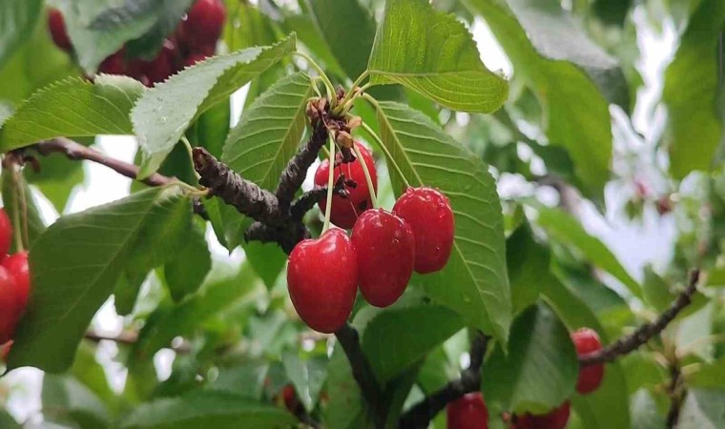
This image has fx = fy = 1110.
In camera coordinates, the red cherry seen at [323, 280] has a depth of 26 cm.
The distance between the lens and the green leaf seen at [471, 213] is 31 cm.
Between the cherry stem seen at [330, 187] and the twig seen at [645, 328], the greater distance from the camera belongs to the twig.
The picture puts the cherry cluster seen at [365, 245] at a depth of 26 cm.
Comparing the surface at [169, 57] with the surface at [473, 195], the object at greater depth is the surface at [169, 57].
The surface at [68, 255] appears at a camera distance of 31 cm.
